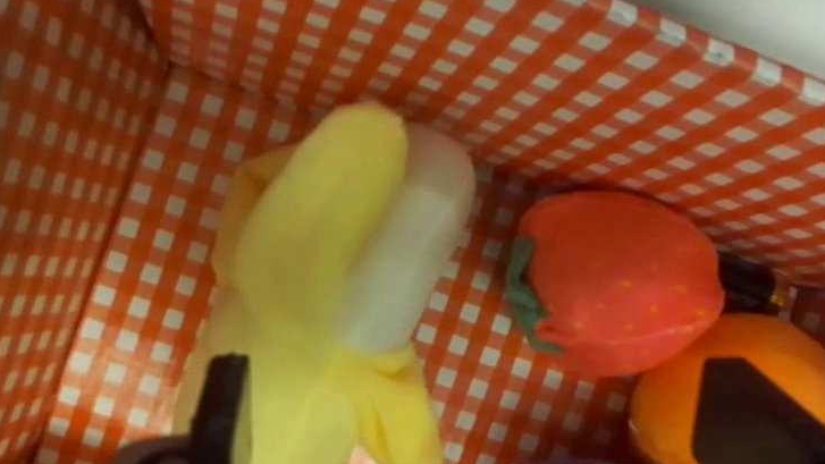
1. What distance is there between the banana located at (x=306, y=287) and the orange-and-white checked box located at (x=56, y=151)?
Straight line: 6.8 cm.
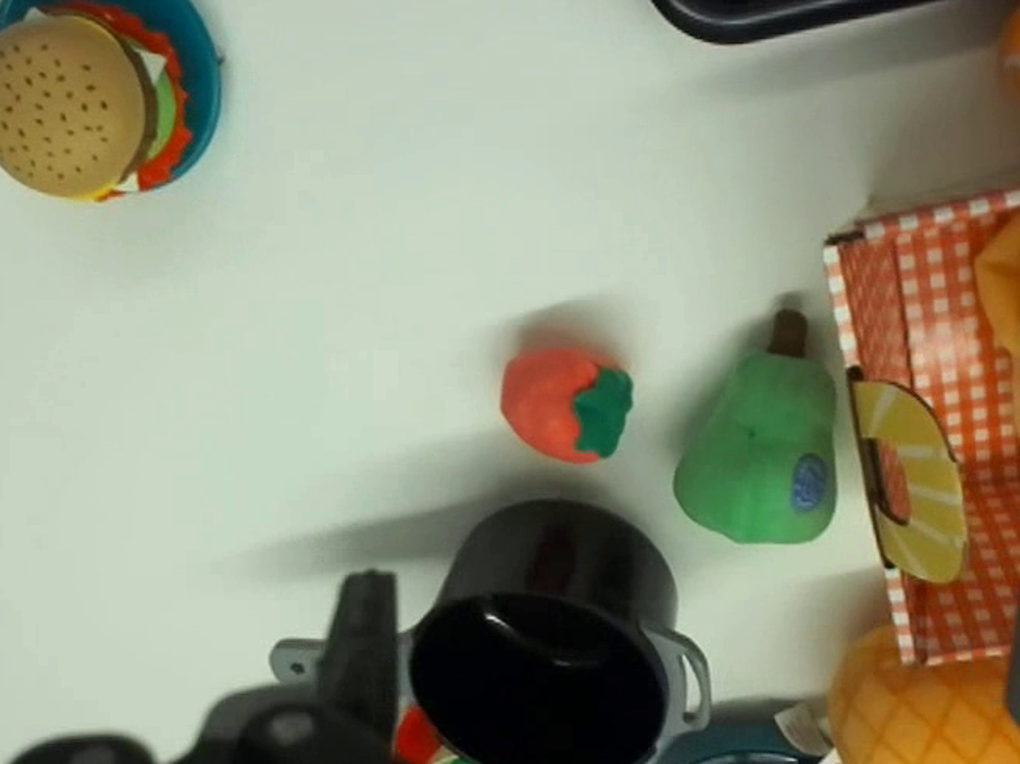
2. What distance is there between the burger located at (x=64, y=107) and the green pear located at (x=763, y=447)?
Straight line: 30.2 cm.
